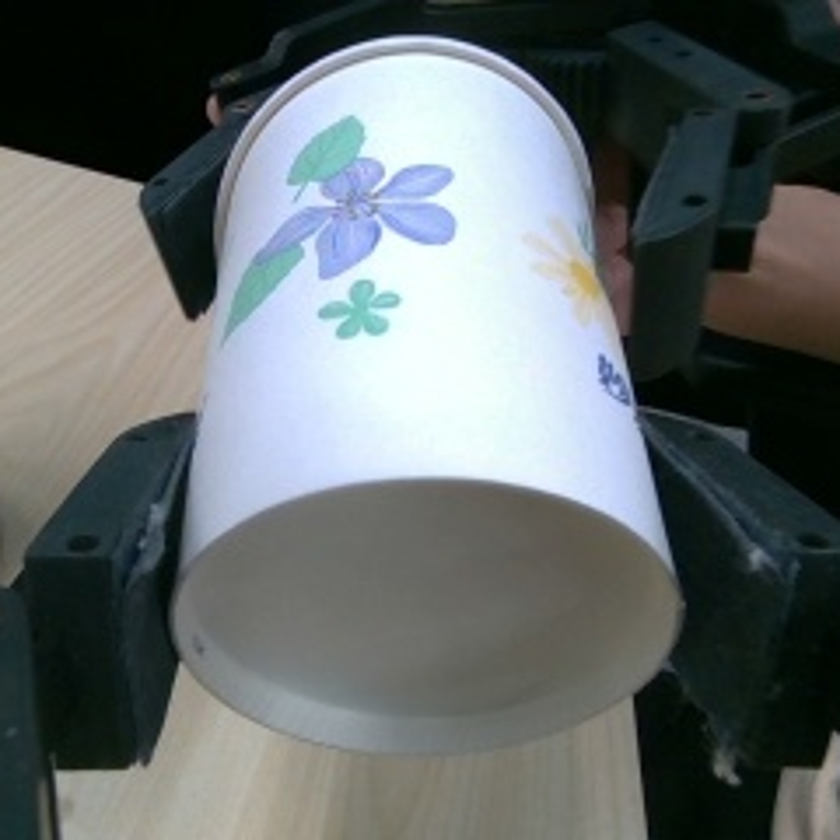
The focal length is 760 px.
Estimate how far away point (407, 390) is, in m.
0.064
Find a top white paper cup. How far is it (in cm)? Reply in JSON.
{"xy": [428, 589], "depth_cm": 6.8}
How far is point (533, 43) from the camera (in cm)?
16.4
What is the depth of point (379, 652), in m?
0.076
